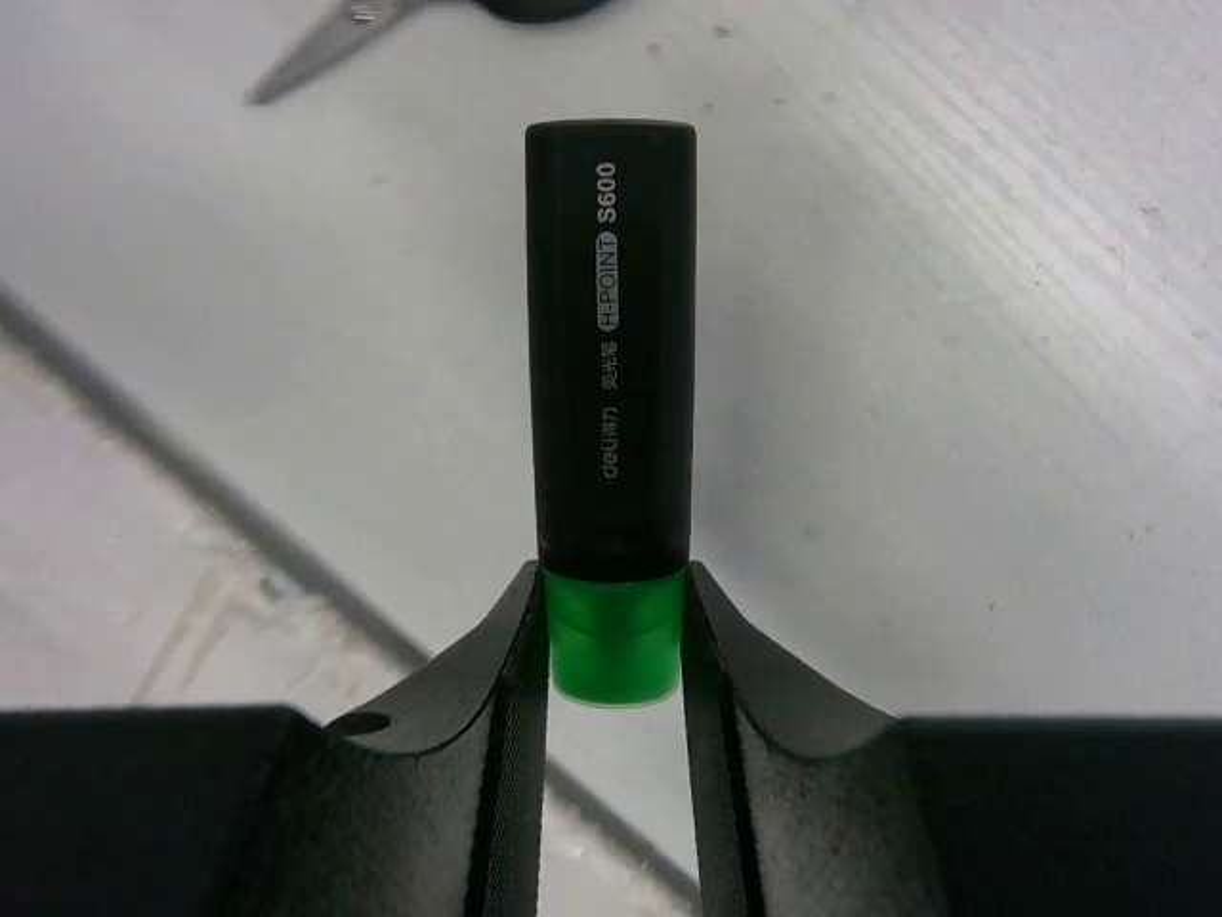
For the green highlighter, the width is 2.5 cm.
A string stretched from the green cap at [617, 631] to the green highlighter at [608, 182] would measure 7.1 cm.
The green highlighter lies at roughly 10.1 cm from the camera.
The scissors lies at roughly 18.2 cm from the camera.
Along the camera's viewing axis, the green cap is 12.6 cm out.
